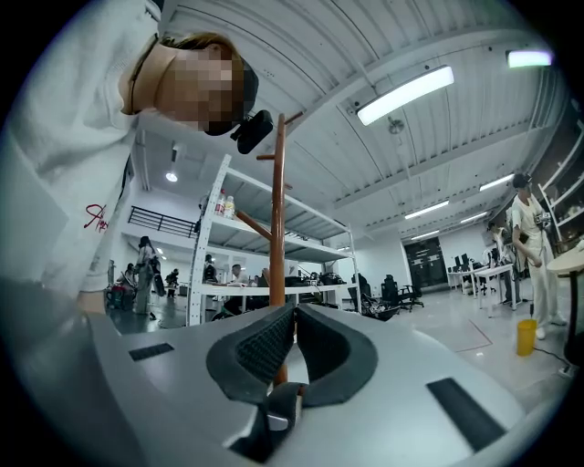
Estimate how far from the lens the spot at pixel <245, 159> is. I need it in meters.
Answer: 1.976 meters
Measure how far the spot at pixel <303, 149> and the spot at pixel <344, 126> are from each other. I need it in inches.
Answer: 26.5 inches
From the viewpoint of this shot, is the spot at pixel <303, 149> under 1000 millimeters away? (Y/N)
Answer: N
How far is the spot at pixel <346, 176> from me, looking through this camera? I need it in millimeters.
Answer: 2411 millimeters
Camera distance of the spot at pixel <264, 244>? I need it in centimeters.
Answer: 131.6 centimeters
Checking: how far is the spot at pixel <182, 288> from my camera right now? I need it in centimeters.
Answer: 505.5 centimeters
